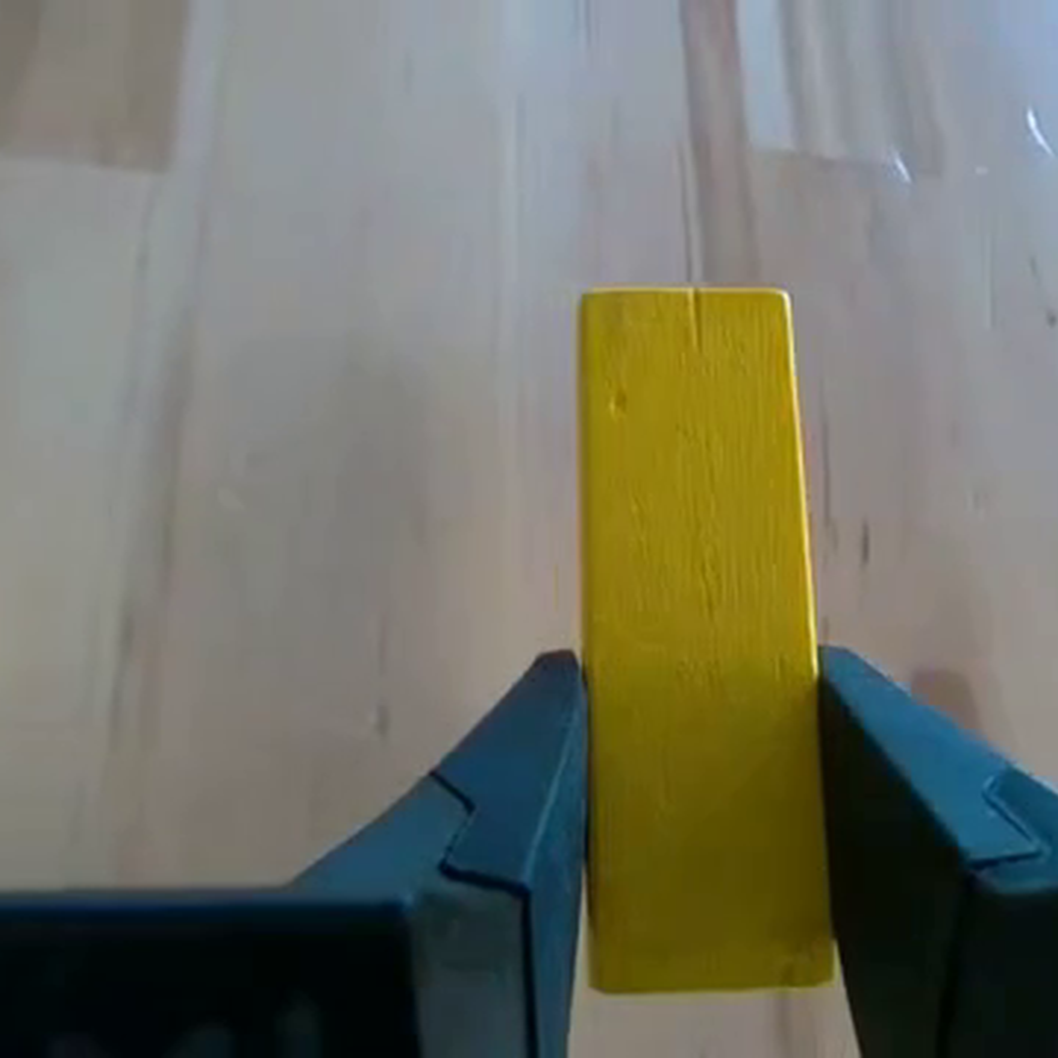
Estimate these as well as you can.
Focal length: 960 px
> How wide does the yellow block at [709, 897] measure, in cm?
Approximately 2.3 cm.
> Please estimate the real-world length of the yellow block at [709, 897], taking its longest visible dimension. Give it in cm.
Probably 7.1 cm.
> i need the depth for the yellow block at [709, 897]
Give it in cm.
The camera is 8.9 cm from the yellow block at [709, 897].
